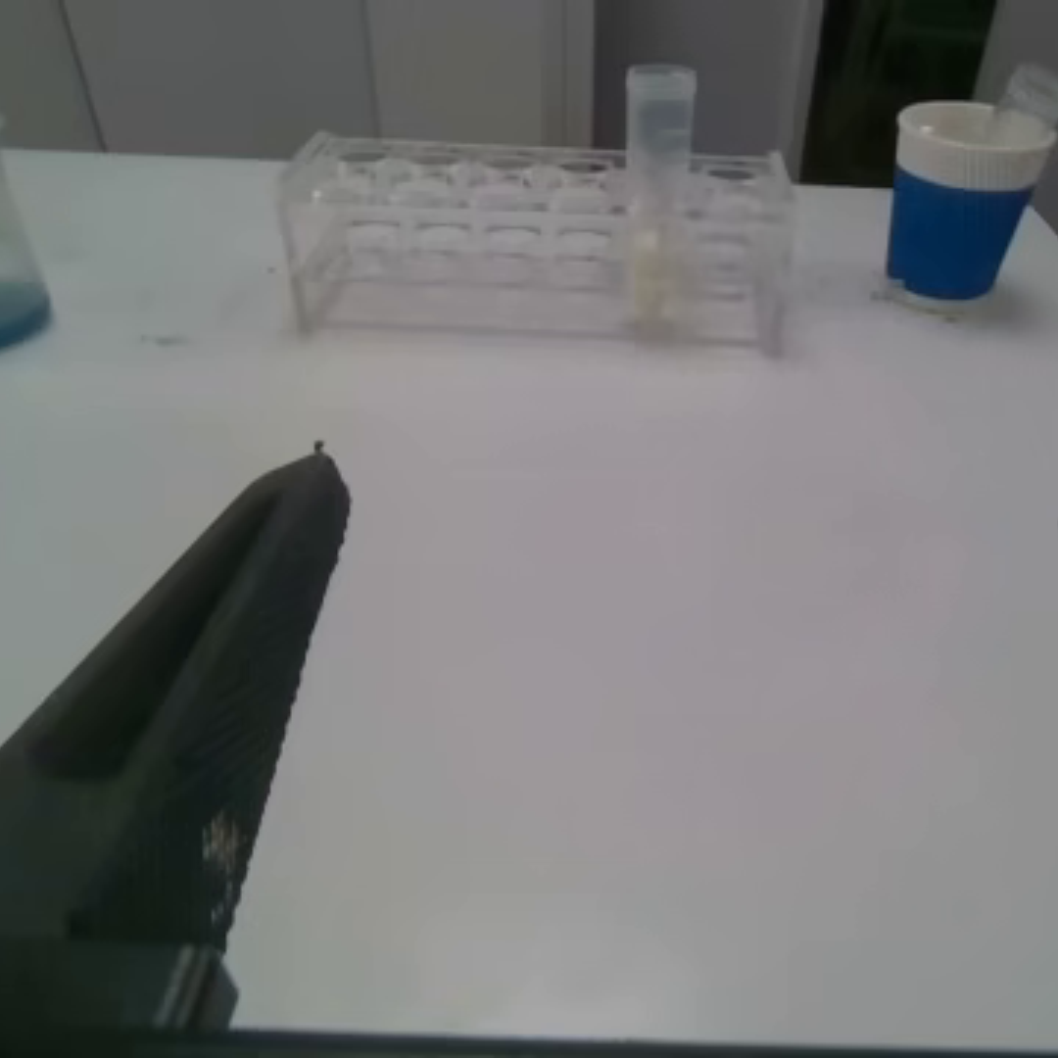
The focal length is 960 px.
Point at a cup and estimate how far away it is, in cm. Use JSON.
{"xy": [965, 177], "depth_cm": 46.2}
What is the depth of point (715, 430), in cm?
41.2
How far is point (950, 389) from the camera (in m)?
0.45
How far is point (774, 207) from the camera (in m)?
0.44
